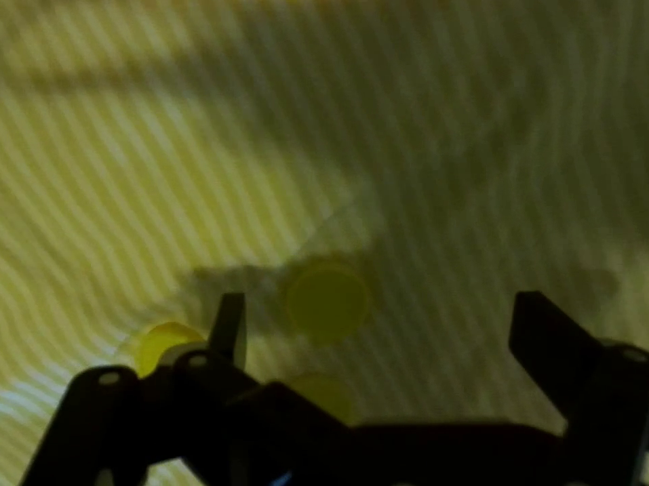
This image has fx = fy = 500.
In the real scene, the bed cover located at column 123, row 190 and the yellow disc located at column 328, row 298 are separated by eight centimetres, point to point.
The physical width of the yellow disc located at column 328, row 298 comes out to three centimetres.
The camera sees the bed cover located at column 123, row 190 at a depth of eighteen centimetres.
From the lens, the yellow disc located at column 328, row 298 is about nineteen centimetres away.
